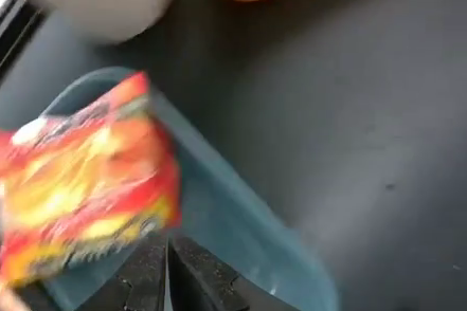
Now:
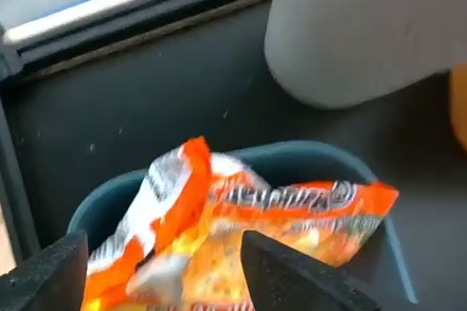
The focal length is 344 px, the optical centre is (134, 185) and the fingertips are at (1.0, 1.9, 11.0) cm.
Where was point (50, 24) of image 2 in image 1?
out of view
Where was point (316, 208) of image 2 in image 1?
[101, 114]
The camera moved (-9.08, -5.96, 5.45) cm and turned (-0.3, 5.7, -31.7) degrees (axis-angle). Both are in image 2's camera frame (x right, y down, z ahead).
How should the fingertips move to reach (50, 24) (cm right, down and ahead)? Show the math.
Same point in image 1: out of view, so can't triangulate
Depth by eye ≈ 26.2 cm
Right of the camera = (x - centre x) · depth / focal length = (50 - 134) · 26.2 / 344 = -6.4 cm
Down from the camera = (y - centre y) · depth / focal length = (24 - 185) · 26.2 / 344 = -12.3 cm
From the fingertips = (right, down, depth) - fingertips = (-6.4, -12.3, 26.2) - (1.0, 1.9, 11.0) = (-7.4, -14.2, 15.2) cm
Would the fingertips close on that exact spot? no
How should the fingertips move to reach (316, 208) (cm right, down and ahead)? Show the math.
Same point in image 1: (101, 114)
Lens distortion: small
Corrected for the turn = (101, 114) rotated by (0.3, -5.7, 31.7) degrees = (111, 96)
Parallax in x = 111 - 316 = -205 px
Pixels from centre = 111 - 134 = -23 px
Depth = (focal length · move right - pixels from centre · move ahead) / parallax = (344 · (-9.08) - (-23) · 5.45) / (-205) = (-3123.52 - (-125.35)) / (-205) = -2998.17 / (-205) = 14.6 cm
Right of the camera = (x - centre x) · depth / focal length = (316 - 134) · 14.6 / 344 = 7.7 cm
Down from the camera = (y - centre y) · depth / focal length = (208 - 185) · 14.6 / 344 = 1.0 cm
From the fingertips = (right, down, depth) - fingertips = (7.7, 1.0, 14.6) - (1.0, 1.9, 11.0) = (6.7, -0.9, 3.6) cm
Would the fingertips close on that exact spot? no
